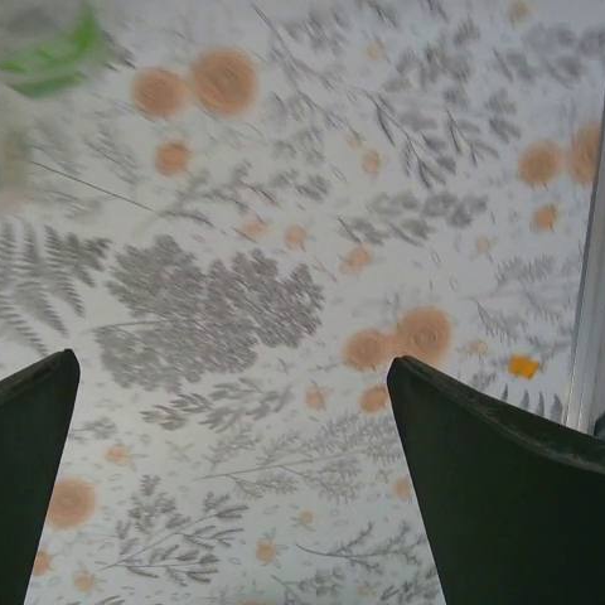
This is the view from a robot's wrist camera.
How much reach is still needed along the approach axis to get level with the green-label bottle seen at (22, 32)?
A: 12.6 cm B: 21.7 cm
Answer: B: 21.7 cm
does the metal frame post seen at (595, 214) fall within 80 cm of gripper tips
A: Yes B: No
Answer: A: Yes
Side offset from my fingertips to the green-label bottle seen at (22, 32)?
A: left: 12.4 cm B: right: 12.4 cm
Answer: A: left: 12.4 cm
